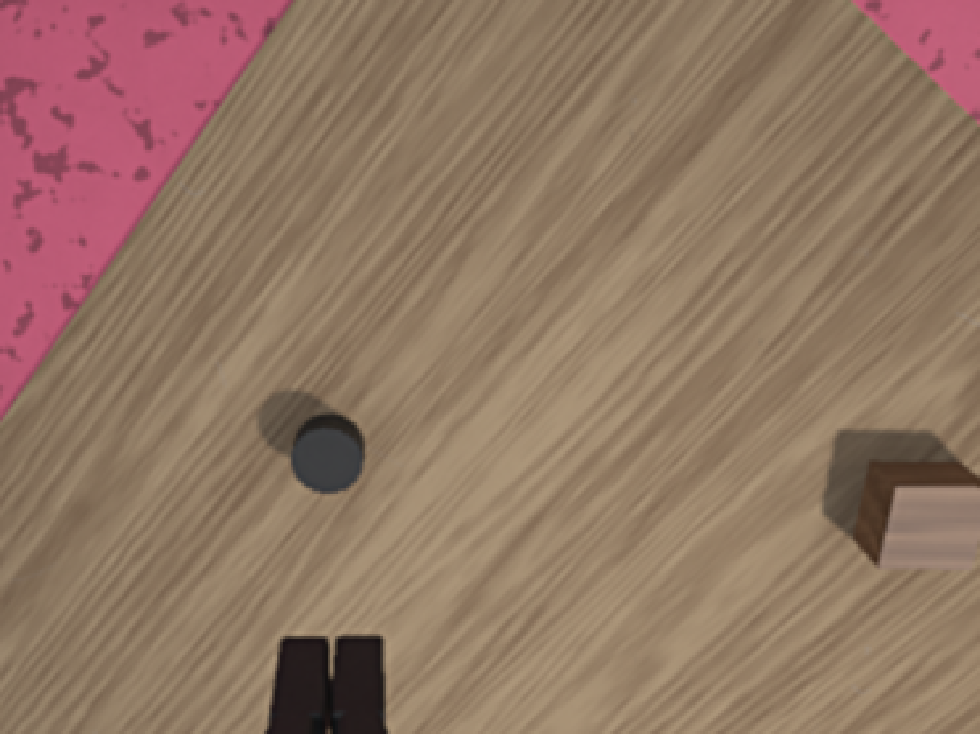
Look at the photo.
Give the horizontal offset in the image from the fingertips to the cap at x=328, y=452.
left 0.7 cm
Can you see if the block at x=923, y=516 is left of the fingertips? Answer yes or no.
no
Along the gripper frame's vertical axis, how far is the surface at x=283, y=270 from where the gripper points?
up 4.6 cm
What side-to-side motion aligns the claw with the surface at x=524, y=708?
right 6.7 cm
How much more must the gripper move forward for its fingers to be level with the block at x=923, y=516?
about 11.3 cm
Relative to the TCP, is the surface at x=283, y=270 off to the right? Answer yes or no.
no
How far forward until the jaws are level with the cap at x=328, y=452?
about 12.5 cm
